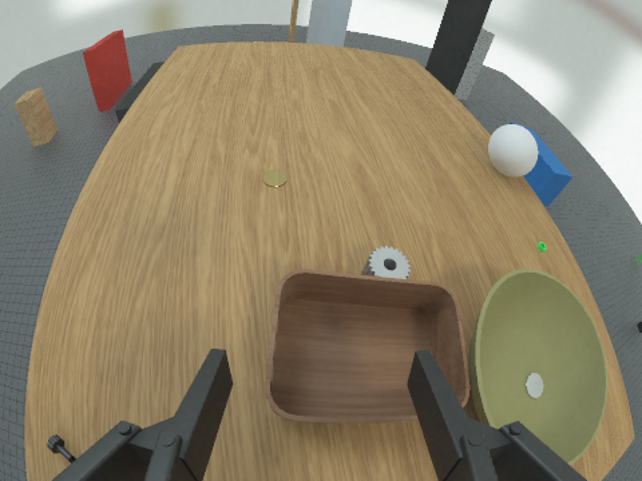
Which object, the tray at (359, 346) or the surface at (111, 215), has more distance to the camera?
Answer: the surface at (111, 215)
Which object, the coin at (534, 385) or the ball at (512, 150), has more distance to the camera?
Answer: the ball
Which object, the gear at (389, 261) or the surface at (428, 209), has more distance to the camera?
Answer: the surface at (428, 209)
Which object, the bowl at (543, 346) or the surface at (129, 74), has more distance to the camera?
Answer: the surface at (129, 74)
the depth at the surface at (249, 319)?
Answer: 0.165 m
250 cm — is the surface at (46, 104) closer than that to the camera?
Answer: yes
